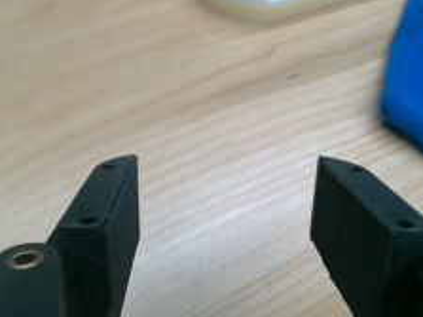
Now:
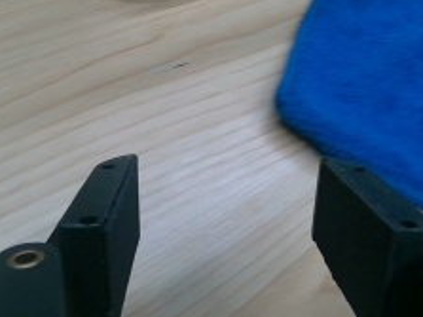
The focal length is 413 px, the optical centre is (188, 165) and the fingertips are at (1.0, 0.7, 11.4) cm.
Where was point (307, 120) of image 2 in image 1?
[412, 120]
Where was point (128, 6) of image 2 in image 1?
[241, 27]
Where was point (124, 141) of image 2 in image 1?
[255, 135]
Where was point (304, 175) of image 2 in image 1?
[409, 167]
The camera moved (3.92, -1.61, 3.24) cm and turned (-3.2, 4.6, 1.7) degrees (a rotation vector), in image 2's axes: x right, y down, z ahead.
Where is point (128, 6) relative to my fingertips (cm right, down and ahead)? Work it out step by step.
Same point in image 1: (241, 27)
Lens distortion: small
With the camera's turn undone = (241, 27) rotated by (3.2, -4.6, -1.7) degrees = (204, 1)
Shift in x = 204 - 128 = 76 px
Pixels from centre = 204 - 188 = 16 px
Depth = (focal length · move right - pixels from centre · move ahead) / shift = (413 · 3.92 - 16 · 3.24) / 76 = (1618.96 - 51.84) / 76 = 1567.12 / 76 = 20.6 cm
Right of the camera = (x - centre x) · depth / focal length = (128 - 188) · 20.6 / 413 = -3.0 cm
Down from the camera = (y - centre y) · depth / focal length = (6 - 165) · 20.6 / 413 = -7.9 cm
Offset = (right, down, depth) - fingertips = (-3.0, -7.9, 20.6) - (1.0, 0.7, 11.4) = (-4.0, -8.6, 9.2) cm
Between the fingers? no
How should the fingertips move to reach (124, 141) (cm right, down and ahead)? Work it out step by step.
Same point in image 1: (255, 135)
Lens distortion: small
With the camera's turn undone = (255, 135) rotated by (3.2, -4.6, -1.7) degrees = (220, 111)
Shift in x = 220 - 124 = 96 px
Pixels from centre = 220 - 188 = 32 px
Depth = (focal length · move right - pixels from centre · move ahead) / shift = (413 · 3.92 - 32 · 3.24) / 96 = (1618.96 - 103.68) / 96 = 1515.28 / 96 = 15.8 cm
Right of the camera = (x - centre x) · depth / focal length = (124 - 188) · 15.8 / 413 = -2.4 cm
Down from the camera = (y - centre y) · depth / focal length = (141 - 165) · 15.8 / 413 = -0.9 cm
Offset = (right, down, depth) - fingertips = (-2.4, -0.9, 15.8) - (1.0, 0.7, 11.4) = (-3.4, -1.6, 4.4) cm
Between the fingers? no
